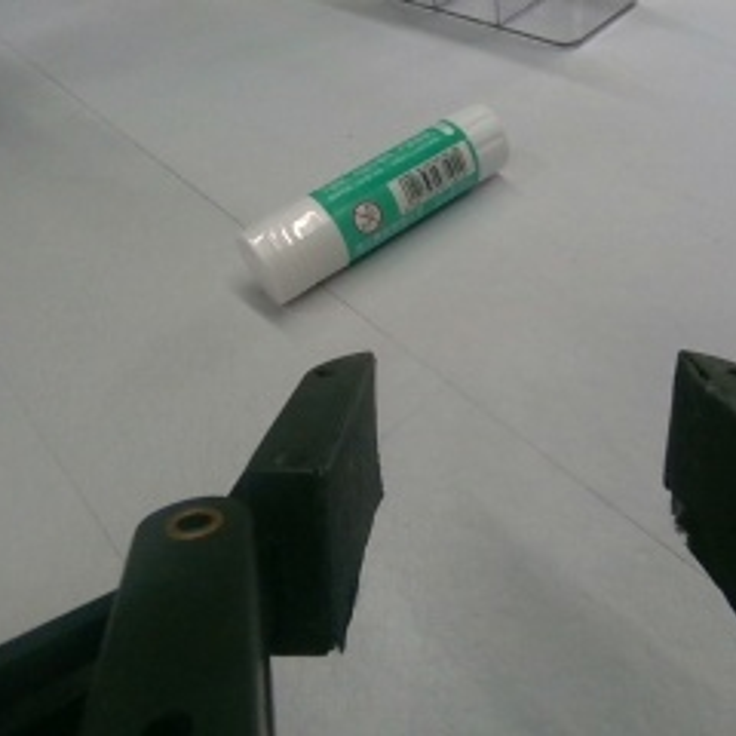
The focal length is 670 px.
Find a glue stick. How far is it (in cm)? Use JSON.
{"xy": [305, 240], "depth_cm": 20.2}
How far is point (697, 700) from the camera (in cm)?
13.2
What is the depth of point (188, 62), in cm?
33.3
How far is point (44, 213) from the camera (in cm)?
26.4
